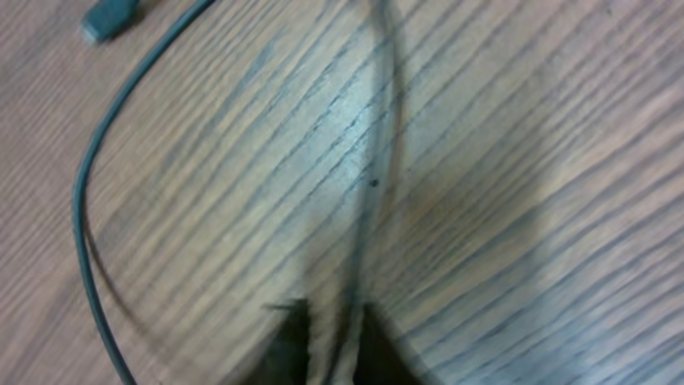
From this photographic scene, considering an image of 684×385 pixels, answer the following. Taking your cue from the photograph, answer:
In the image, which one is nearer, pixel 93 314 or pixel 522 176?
pixel 522 176

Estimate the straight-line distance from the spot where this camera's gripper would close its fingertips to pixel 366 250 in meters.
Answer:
0.053

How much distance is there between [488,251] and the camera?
13.6 centimetres

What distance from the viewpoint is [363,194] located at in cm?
14.5

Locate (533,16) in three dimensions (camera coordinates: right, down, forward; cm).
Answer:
(7.4, -6.6, 13.1)

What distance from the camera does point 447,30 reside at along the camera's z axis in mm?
136

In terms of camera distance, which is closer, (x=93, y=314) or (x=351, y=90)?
(x=351, y=90)

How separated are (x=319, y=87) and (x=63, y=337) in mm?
179

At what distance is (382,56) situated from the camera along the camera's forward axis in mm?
141

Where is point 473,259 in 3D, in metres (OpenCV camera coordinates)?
(0.054, 0.027, 0.137)

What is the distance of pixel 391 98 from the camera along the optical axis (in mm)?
141

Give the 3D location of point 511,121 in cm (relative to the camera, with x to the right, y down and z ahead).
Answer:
(6.7, -2.7, 13.3)

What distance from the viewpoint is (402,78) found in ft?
0.460

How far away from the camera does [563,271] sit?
132 millimetres

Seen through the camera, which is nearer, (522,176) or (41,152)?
(522,176)

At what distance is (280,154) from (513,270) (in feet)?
0.347

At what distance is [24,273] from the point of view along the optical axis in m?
0.178

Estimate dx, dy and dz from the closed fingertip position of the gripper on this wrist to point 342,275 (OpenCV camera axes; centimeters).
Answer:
(0.2, 0.1, 5.3)

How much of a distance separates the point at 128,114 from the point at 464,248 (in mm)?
163

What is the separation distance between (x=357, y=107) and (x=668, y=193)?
0.119 m

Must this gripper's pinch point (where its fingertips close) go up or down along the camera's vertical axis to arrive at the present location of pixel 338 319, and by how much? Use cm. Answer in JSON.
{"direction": "down", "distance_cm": 2.0}

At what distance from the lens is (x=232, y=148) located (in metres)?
0.154

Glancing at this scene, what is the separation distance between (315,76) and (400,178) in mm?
56

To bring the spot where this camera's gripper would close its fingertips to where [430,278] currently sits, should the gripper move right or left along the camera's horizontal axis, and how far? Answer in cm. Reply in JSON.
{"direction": "right", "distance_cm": 3.7}

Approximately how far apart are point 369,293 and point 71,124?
0.543 ft
